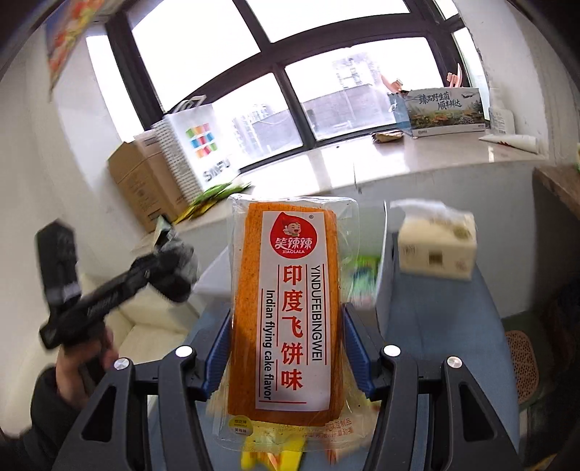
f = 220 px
**Question:** Next, the distance between the surface at (x=246, y=303) and the surface at (x=262, y=171).
A) 73.7 inches
B) 33.6 inches
C) 15.3 inches
**Answer:** B

**Question:** Camera-to-surface at (x=262, y=171) range?
A) 154.6 inches
B) 34.7 inches
C) 326.0 inches
D) 73.3 inches
**Answer:** B

**Question:** Which of the surface at (x=396, y=261) and the surface at (x=233, y=400) is the camera farther from?
A) the surface at (x=396, y=261)
B) the surface at (x=233, y=400)
**Answer:** A

**Question:** Work out which of the surface at (x=246, y=303) and the surface at (x=238, y=162) is closer to the camera.
A) the surface at (x=238, y=162)
B) the surface at (x=246, y=303)
**Answer:** B

**Question:** Could you tell me how far apart the surface at (x=261, y=233) and the surface at (x=194, y=269) really are?
A) 5.6 inches
B) 3.2 inches
C) 9.8 inches
**Answer:** A

